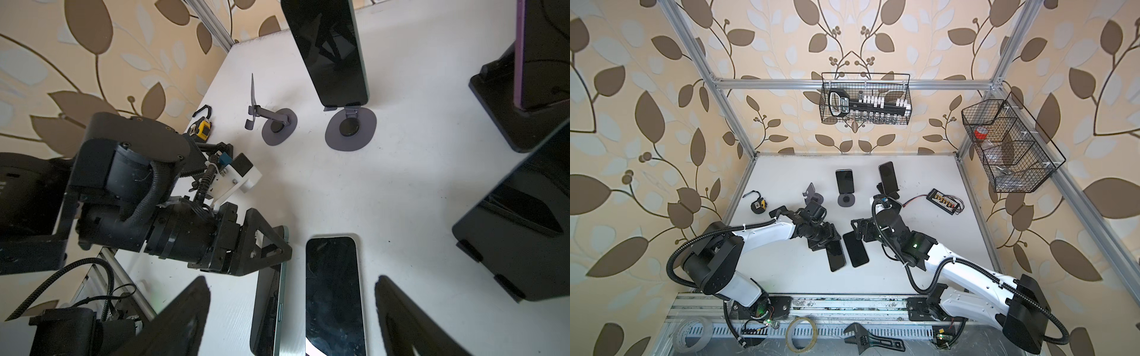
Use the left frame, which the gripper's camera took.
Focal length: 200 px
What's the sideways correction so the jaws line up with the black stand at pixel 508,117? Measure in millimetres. Roughly 255 millimetres to the right.
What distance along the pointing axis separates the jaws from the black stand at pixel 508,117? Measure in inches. The black stand at pixel 508,117: 6.7 inches.
